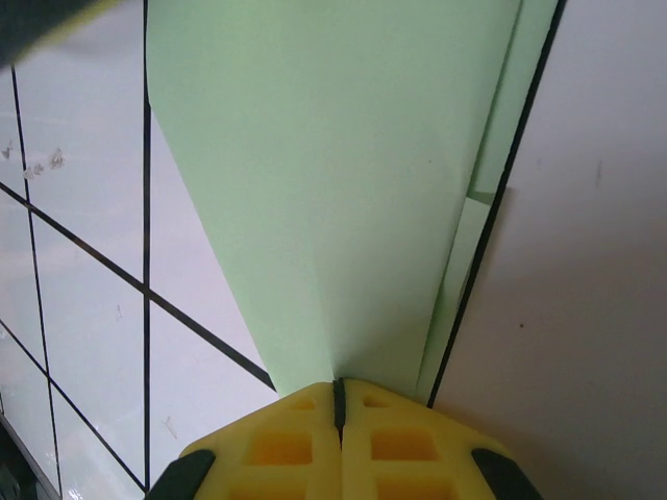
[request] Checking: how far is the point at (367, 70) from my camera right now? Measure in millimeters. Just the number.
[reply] 72
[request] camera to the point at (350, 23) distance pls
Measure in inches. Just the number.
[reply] 2.8
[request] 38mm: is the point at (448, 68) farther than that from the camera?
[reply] yes
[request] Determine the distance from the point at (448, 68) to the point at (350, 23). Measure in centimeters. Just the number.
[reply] 2.1
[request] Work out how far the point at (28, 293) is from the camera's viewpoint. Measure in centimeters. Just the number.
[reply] 21.8
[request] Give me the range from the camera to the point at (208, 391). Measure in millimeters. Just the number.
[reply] 130
